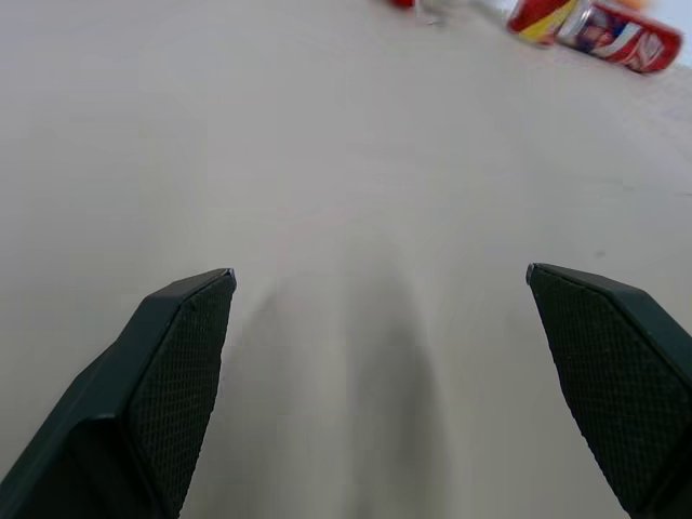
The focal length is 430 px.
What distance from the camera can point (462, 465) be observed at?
0.114 metres

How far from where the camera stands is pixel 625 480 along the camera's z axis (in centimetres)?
6.7

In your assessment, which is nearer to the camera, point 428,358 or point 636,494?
point 636,494

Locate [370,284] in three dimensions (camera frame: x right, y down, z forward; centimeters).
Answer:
(0.8, 0.8, 14.7)

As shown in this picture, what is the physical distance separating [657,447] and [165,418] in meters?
0.073

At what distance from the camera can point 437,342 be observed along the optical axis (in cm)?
13.9

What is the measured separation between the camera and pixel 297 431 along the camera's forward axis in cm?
10.8

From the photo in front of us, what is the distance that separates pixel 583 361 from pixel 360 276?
8.1 cm

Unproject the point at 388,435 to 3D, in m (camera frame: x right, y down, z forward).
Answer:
(0.012, 0.047, 0.115)

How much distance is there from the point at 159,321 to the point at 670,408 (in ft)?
0.253

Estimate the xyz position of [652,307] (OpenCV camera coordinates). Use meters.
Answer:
(0.052, 0.008, 0.071)

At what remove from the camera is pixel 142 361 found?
6.1 centimetres

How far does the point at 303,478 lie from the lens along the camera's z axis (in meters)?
0.100

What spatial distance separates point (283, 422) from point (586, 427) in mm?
68

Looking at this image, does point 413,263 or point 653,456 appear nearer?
point 653,456

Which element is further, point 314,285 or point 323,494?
point 314,285

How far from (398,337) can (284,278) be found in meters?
0.041

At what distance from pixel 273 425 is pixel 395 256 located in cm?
7.7

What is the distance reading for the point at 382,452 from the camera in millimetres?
112

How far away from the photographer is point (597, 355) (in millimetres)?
75

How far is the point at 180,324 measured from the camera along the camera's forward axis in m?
0.069

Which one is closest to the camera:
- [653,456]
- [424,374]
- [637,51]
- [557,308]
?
[653,456]

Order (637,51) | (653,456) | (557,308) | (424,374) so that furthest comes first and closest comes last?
(637,51) > (424,374) > (557,308) > (653,456)
